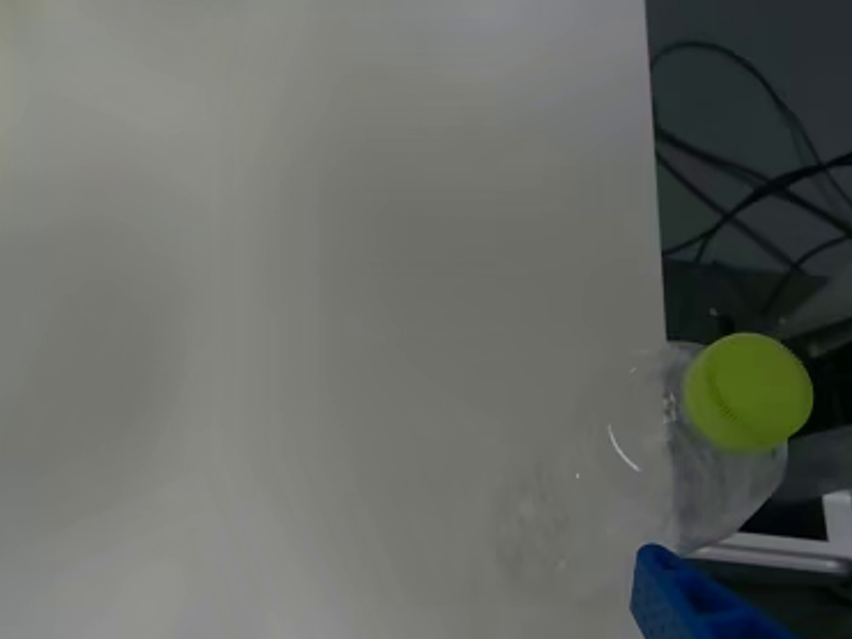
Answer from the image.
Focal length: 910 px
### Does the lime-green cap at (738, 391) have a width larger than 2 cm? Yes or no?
yes

